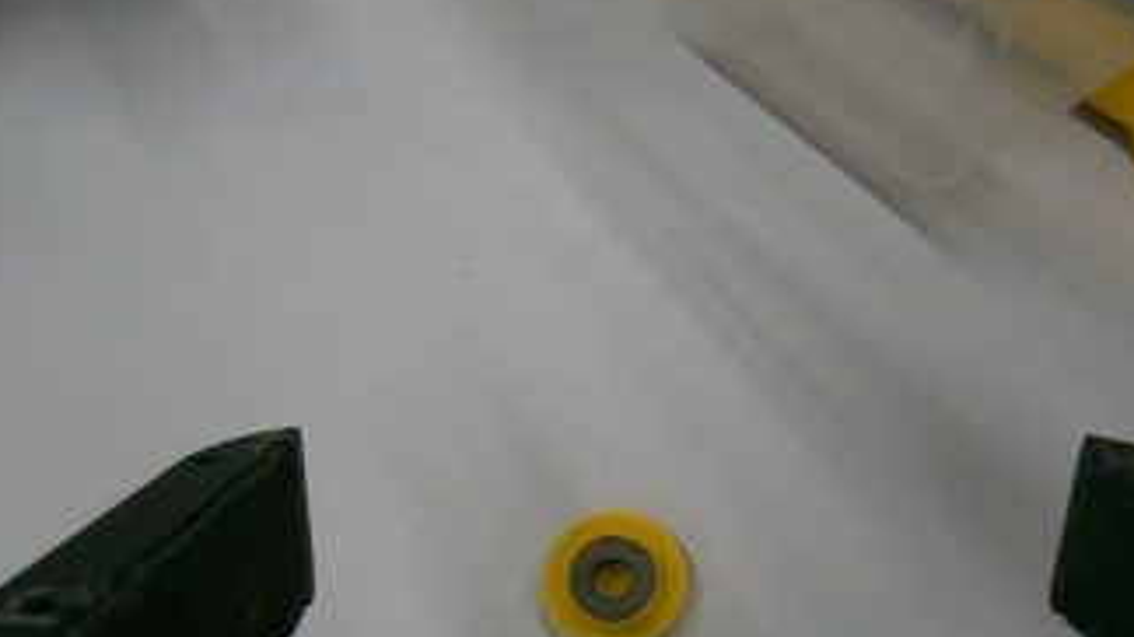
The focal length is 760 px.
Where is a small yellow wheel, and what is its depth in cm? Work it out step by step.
Pixel: (617, 568)
Edge pixels: (553, 551), (678, 613)
Span in pixels = √((678 − 553)² + (613 − 551)²) = 140 px
True span ≈ 3.0 cm
Distance from the camera = focal length × true span / span in pixels = 760 × 3.0 / 140 = 16.3 cm
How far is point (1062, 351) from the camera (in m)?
0.180
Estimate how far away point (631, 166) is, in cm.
22.4
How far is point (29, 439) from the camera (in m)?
0.196
